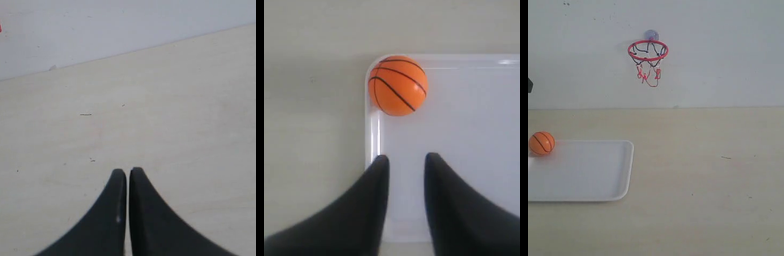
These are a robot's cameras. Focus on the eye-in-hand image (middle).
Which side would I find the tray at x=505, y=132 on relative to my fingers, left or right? right
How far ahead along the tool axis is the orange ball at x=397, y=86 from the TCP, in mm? 133 millimetres
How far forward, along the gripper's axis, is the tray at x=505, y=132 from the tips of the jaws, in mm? 175 millimetres
